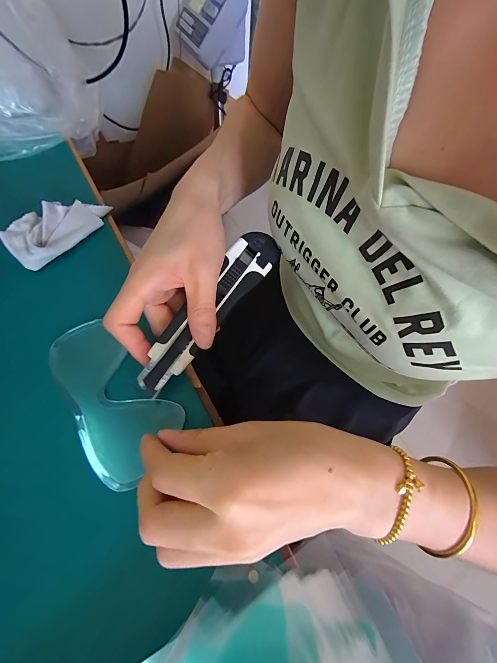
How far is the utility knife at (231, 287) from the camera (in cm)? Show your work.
Edges: (270, 236), (139, 386)
Real span across the line of sight ≈ 16.1 cm
Span in pixels = √((270 − 139)² + (386 − 236)²) = 199 px
Focal length ≈ 280 px
Depth = focal length × real span / span in pixels = 280 × 16.1 / 199 = 22.7 cm
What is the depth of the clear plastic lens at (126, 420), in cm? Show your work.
Edges: (98, 319), (123, 491)
Real span across the line of sight ≈ 13.5 cm
Span in pixels = √((123 − 98)² + (491 − 319)²) = 174 px
Depth = focal length × real span / span in pixels = 280 × 13.5 / 174 = 21.7 cm
